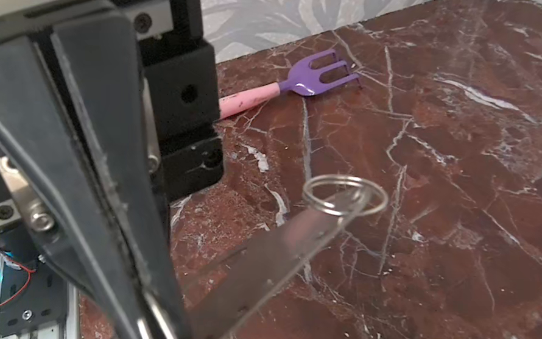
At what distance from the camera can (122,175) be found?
0.263 ft

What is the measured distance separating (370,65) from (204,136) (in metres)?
0.527

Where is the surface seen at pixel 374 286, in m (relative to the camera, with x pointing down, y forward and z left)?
(0.104, 0.406, -0.091)

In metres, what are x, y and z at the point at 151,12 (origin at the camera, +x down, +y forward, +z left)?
(-0.047, 0.130, 0.039)

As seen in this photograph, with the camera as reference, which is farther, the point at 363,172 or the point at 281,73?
the point at 281,73

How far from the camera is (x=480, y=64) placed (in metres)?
0.625

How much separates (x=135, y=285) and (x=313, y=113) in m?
0.514

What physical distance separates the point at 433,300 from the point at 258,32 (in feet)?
1.637

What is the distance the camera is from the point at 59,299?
14.97 inches

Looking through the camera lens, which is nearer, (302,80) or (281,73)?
(302,80)

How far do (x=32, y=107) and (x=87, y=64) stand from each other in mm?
17

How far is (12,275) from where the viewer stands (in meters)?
0.396

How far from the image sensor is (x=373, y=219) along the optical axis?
1.498ft

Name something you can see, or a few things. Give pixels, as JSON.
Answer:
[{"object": "silver split ring", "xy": [345, 197]}]

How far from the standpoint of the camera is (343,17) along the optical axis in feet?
2.546

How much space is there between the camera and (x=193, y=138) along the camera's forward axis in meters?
0.147

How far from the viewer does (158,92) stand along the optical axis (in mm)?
135
